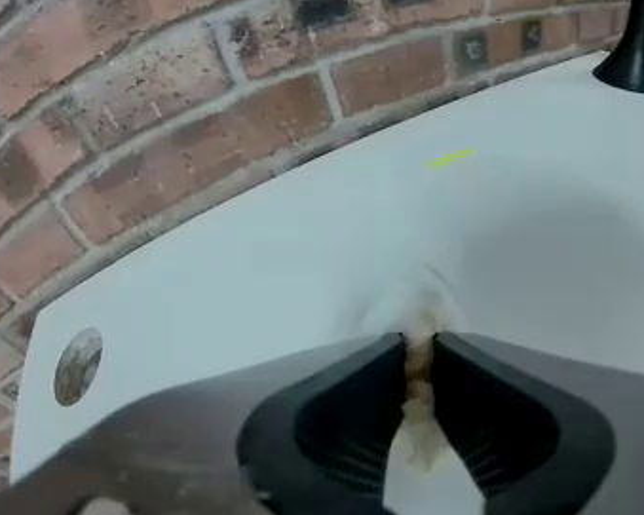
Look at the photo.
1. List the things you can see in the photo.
A brick wall, a white table with a round hole and a yellow mark, a black object at the top right, and a dark gripper holding something pale tan.
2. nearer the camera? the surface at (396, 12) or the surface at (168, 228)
the surface at (396, 12)
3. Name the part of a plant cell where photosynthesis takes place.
The chloroplast
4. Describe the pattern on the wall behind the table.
It has rows of reddish-brown bricks with dark speckles, separated by pale mortar lines.
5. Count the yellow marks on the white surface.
One
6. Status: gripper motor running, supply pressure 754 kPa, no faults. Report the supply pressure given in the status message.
754 kPa
